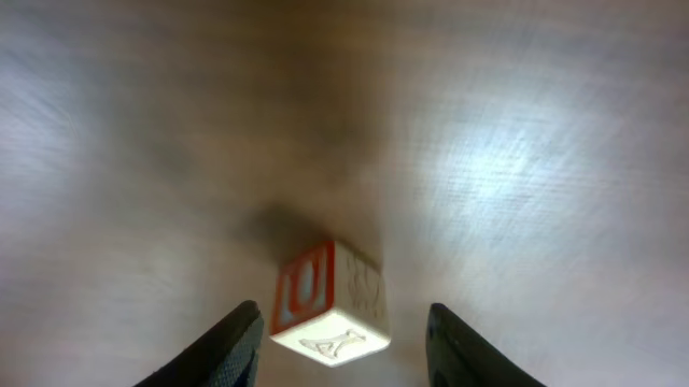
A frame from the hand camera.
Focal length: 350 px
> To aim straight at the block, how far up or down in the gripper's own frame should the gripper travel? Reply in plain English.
Move 0.8 cm down.
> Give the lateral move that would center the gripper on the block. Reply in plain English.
Estimate: 0.4 cm to the left.
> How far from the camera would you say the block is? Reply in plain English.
Approximately 10.4 cm.
